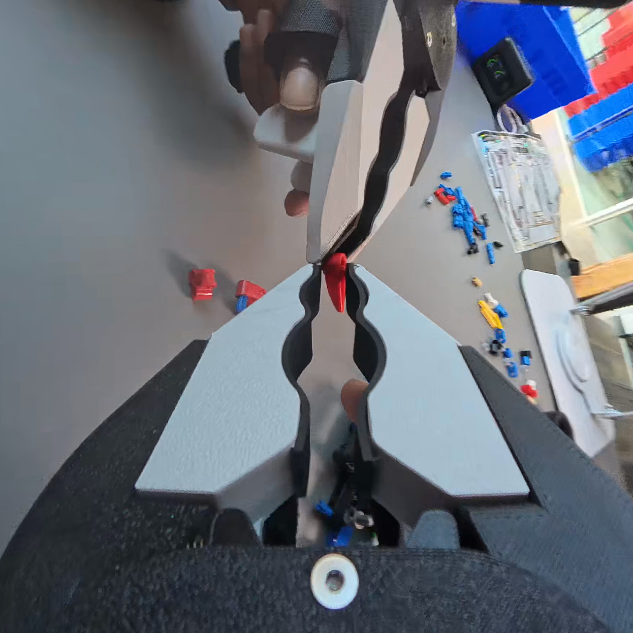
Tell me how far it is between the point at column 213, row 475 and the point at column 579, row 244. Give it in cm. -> 395.0
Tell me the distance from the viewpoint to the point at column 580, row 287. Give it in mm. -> 2383
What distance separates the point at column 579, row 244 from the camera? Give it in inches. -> 127.7
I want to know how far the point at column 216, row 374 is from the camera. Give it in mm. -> 88
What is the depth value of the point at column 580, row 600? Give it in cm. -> 5.1
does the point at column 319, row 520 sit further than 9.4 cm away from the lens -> Yes
